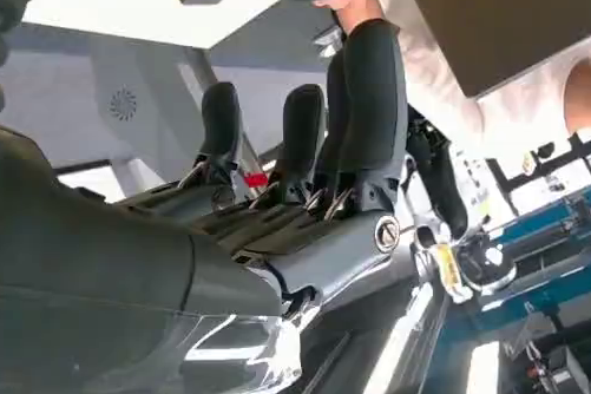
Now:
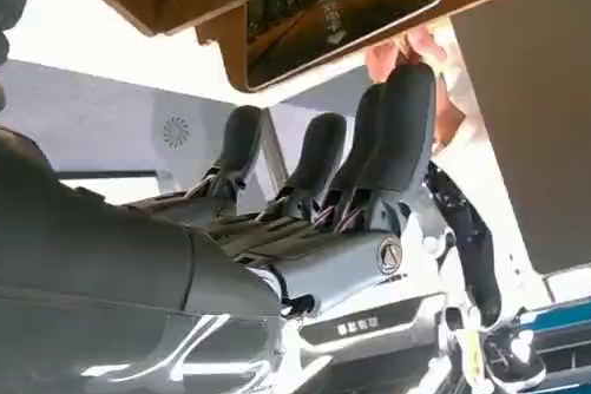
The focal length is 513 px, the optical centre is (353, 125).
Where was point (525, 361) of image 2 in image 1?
[497, 263]
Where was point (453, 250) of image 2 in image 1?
[415, 174]
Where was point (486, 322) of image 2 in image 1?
[456, 235]
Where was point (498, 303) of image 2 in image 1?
[464, 217]
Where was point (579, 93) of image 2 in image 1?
out of view
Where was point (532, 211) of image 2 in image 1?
[459, 49]
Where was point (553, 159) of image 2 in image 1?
[470, 4]
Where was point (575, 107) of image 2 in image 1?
out of view
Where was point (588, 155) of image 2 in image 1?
out of view
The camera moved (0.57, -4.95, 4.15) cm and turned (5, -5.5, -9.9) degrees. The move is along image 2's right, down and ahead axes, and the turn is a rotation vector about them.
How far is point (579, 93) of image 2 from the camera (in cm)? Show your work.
In image 1: out of view, so can't triangulate
Depth ≈ 27.8 cm
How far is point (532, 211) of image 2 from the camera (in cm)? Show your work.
In image 1: (459, 49)
Lens distortion: small
With the camera's turn undone = (459, 49) rotated by (-5, 5.5, 9.9) degrees = (518, 117)
Shift in y = 117 − 211 = -94 px
Pixels from centre = 117 − 125 = -8 px
Depth = (focal length × move down − pixels from centre × move ahead) ÷ shift = (513 × (-4.95) − (-8) × 4.15) ÷ (-94) = (-2539.35 − (-33.2)) ÷ (-94) = -2506.15 ÷ (-94) = 26.7 cm
